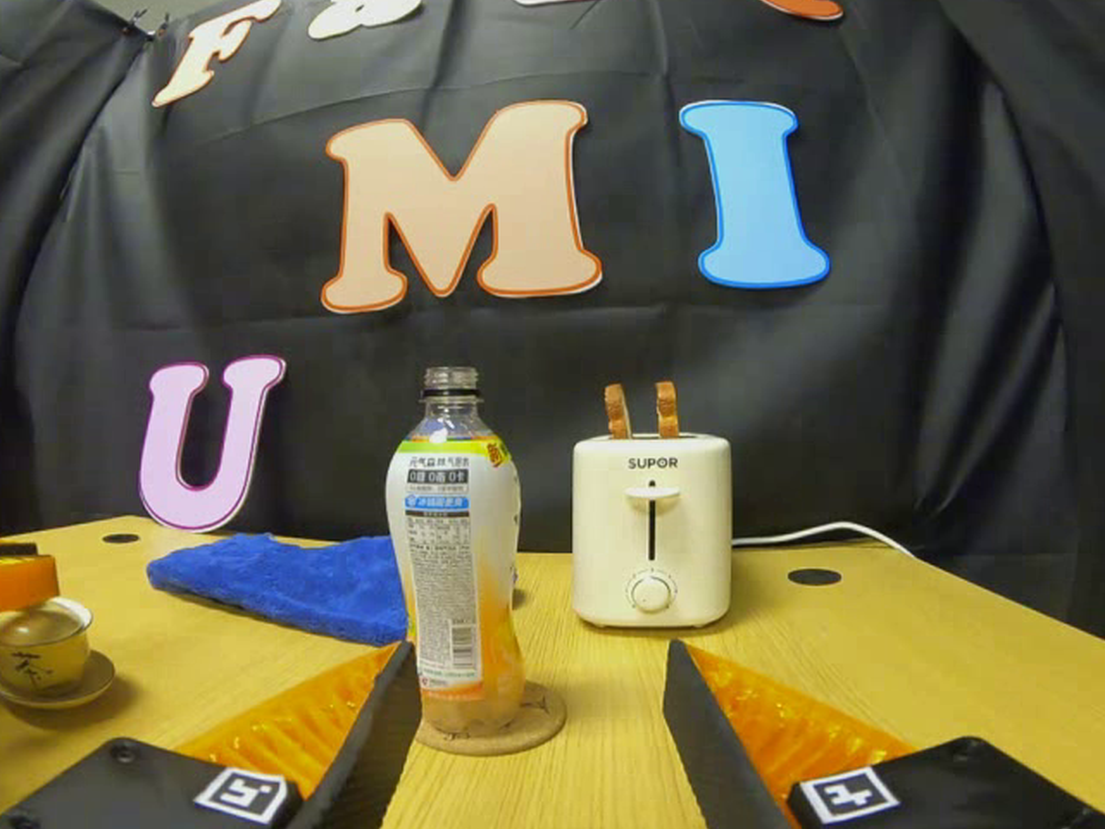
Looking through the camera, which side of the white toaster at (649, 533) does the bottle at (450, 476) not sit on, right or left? right
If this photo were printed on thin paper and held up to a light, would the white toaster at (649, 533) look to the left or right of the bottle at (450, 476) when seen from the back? left
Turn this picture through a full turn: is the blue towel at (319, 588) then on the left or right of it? left
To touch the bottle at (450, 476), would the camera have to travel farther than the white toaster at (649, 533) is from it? no
